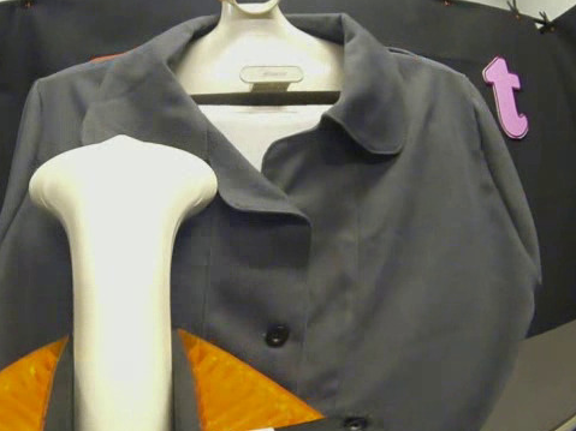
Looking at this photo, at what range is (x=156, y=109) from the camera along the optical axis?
0.883ft

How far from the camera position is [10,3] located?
0.939 metres

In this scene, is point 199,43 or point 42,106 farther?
point 199,43

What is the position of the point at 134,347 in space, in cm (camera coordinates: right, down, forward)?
(-4.4, 4.9, 11.1)

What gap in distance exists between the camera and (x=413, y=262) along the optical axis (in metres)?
0.297

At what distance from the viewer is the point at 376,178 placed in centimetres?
29.9

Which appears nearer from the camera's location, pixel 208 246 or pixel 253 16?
pixel 208 246

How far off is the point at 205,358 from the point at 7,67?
1275mm

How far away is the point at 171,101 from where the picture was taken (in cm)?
26.9

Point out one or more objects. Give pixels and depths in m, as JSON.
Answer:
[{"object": "steamer", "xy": [122, 328], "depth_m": 0.113}]

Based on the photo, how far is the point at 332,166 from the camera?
0.293 m

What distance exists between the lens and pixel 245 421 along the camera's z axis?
91 millimetres

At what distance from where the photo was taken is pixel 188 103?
0.271 metres

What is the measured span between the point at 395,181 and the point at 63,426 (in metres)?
0.279

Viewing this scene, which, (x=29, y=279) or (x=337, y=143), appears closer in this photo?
(x=29, y=279)

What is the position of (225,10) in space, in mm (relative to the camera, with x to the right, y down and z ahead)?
(-45, -230, 339)

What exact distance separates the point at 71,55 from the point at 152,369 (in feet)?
3.841

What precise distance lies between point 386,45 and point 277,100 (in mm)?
964
